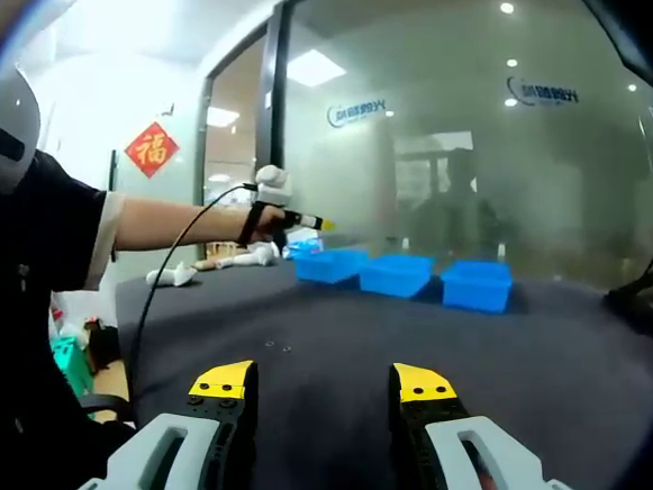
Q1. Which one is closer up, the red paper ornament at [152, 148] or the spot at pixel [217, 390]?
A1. Going with the spot at pixel [217, 390].

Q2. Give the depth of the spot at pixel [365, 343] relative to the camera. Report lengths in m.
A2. Depth: 0.255 m.

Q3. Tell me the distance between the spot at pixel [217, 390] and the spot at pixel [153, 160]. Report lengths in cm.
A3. Around 189.3 cm.

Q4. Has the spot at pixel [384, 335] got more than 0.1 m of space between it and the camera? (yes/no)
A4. Yes

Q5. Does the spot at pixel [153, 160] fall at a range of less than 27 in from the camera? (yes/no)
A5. No

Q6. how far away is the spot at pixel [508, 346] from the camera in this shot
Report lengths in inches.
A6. 7.7 in, roughly.

